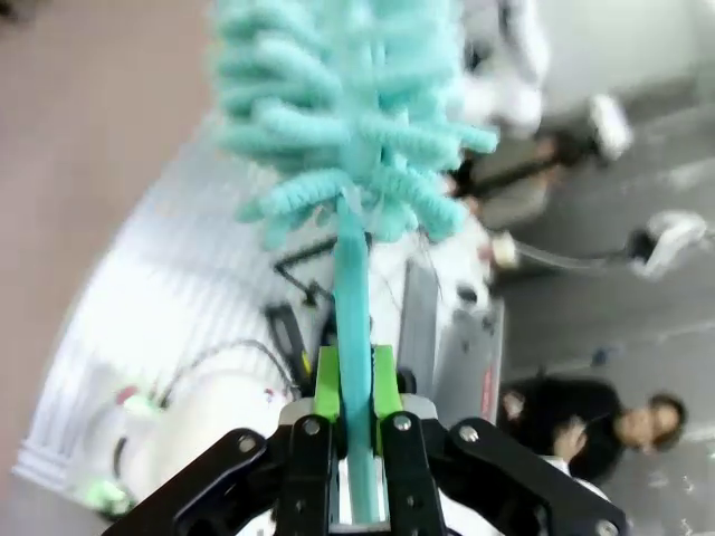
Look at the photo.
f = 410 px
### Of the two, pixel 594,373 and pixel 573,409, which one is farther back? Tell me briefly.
Farther: pixel 594,373

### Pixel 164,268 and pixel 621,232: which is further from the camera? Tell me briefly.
Farther: pixel 621,232

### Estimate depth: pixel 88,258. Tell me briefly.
Close to 1.5 ft.

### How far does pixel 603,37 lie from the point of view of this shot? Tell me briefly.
Its depth is about 8.4 ft.

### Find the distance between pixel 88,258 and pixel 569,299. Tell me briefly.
About 8.8 ft apart.

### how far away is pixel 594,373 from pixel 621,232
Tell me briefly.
3.3 ft

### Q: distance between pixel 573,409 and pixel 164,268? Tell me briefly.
My estimate is 5.3 ft.

